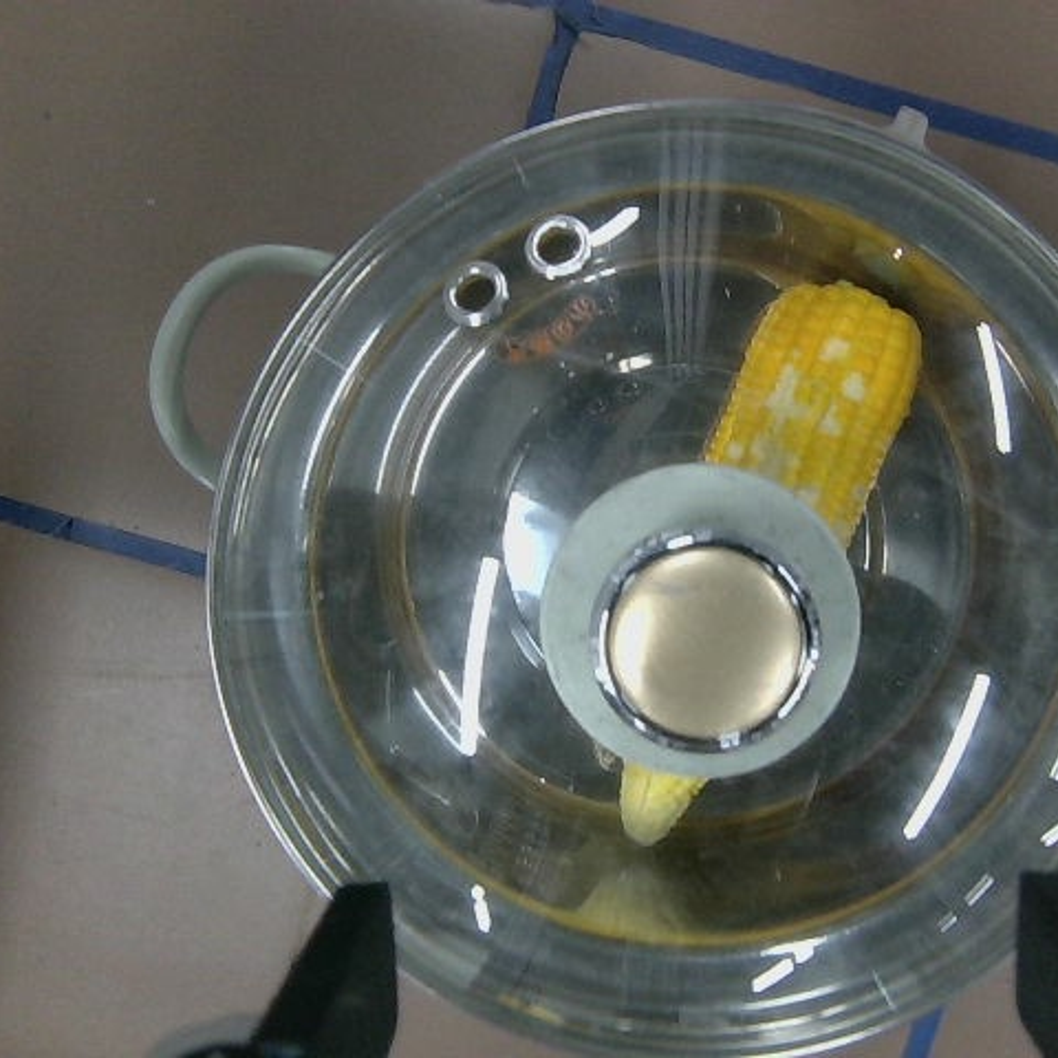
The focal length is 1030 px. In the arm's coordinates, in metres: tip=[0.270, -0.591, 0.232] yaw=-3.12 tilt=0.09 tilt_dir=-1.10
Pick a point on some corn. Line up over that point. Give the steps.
Corn: pixel (825, 384)
Going straight down, the gripper lands at: (678, 658)
Gap right in the image: about 0.041 m
Gap up in the image: about 0.093 m
Image right, in the arm's axes = (cos(yaw), sin(yaw)) = (cos(-3.12), sin(-3.12)) = (-1.000, -0.022)
Image up, in the arm's axes = (-sin(yaw), cos(yaw)) = (0.022, -1.000)
Move = gap right * image right + gap up * image up = 0.041 * (-1.000, -0.022) + 0.093 * (0.022, -1.000) = (-0.039, -0.094) m
New position = tip + move = (0.270, -0.591) + (-0.039, -0.094) = (0.231, -0.685) m
Length of the move = sqrt((-0.039)^2 + (-0.094)^2) = 0.102 m
Lined up before moving (within 0.02 m)? 0.102 >= 0.02, so no
